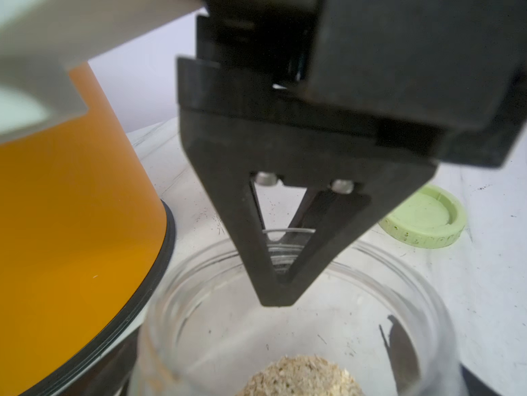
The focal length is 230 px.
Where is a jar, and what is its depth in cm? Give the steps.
Position in the image: (368, 319)
Opposite edges: (143, 323), (450, 322)
Size in pixels = √((450 − 143)² + (323 − 322)²) = 307 px
Physical size ≈ 22.4 cm
Distance = focal length × physical size ÷ size in pixels = 230 × 22.4 ÷ 307 = 16.8 cm
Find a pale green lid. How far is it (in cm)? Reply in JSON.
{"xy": [427, 222], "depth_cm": 22.1}
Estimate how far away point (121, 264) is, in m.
0.170
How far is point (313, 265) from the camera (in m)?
0.083
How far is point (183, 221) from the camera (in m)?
0.258
